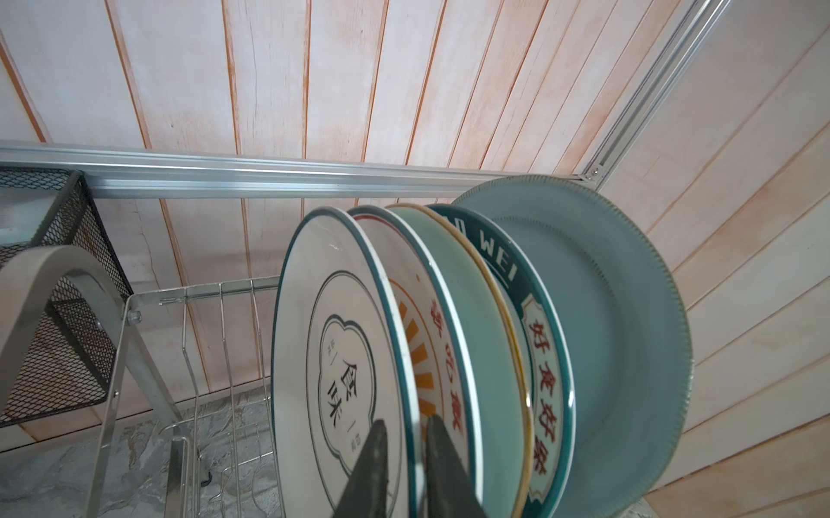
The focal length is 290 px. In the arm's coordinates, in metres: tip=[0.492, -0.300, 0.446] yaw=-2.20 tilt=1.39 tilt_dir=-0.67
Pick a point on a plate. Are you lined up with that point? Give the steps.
Plate: pixel (603, 272)
Where the gripper would land if it went straight down: (404, 434)
Error right in the picture ≈ 0.119 m
Error up in the picture ≈ 0.090 m
Picture right, in the arm's axes = (cos(yaw), sin(yaw)) = (cos(-2.20), sin(-2.20)) = (-0.589, -0.808)
Picture up, in the arm's axes = (-sin(yaw), cos(yaw)) = (0.808, -0.589)
Move = error right × picture right + error up × picture up = 0.119 × (-0.589, -0.808) + 0.090 × (0.808, -0.589) = (0.003, -0.149) m
New position = tip + move = (0.492, -0.300) + (0.003, -0.149) = (0.495, -0.449) m
Length of the move = √(0.003² + (-0.149)²) = 0.149 m
Lined up (within 0.02 m)? 0.149 ≥ 0.02, so no
